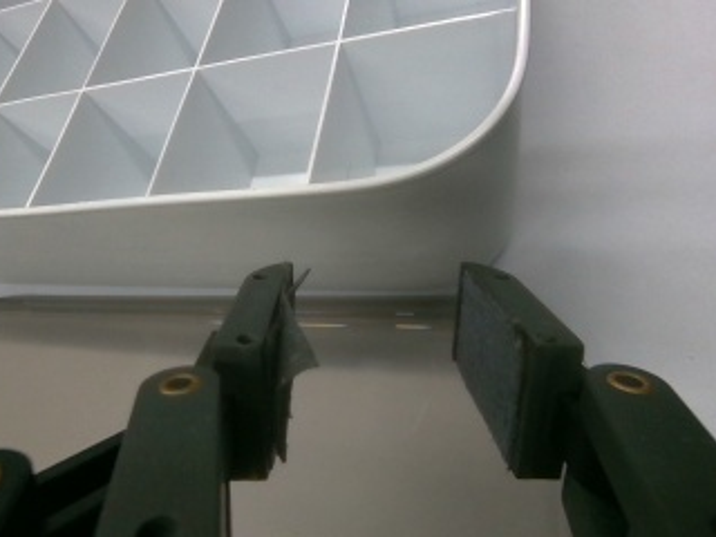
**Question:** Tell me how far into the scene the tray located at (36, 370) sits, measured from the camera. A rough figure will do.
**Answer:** Roughly 21 centimeters.

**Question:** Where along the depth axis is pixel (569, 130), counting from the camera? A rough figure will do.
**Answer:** Roughly 19 centimeters.

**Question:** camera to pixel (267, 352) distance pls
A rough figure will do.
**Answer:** Roughly 8 centimeters.

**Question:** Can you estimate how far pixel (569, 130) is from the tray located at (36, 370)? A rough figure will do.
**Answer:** Roughly 25 centimeters.

